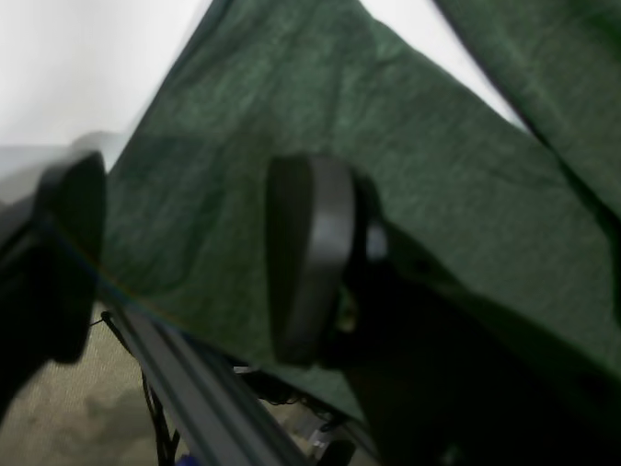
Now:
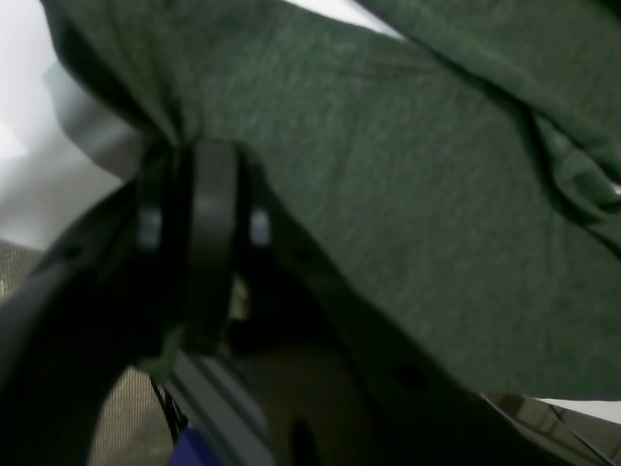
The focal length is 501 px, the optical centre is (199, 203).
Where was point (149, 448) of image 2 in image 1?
[111, 453]
